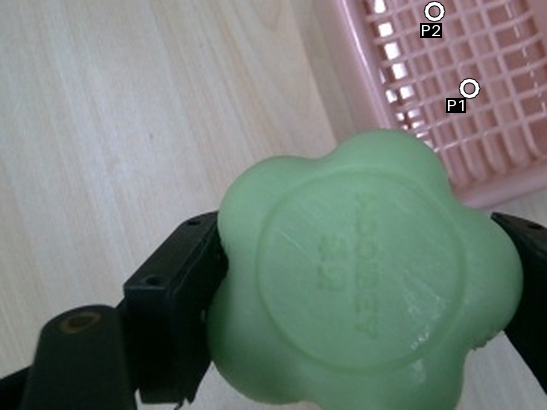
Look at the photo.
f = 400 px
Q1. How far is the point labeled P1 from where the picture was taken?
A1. 5.9 in

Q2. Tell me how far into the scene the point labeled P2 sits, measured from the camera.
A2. 6.0 in

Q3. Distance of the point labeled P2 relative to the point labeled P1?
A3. 1.3 in

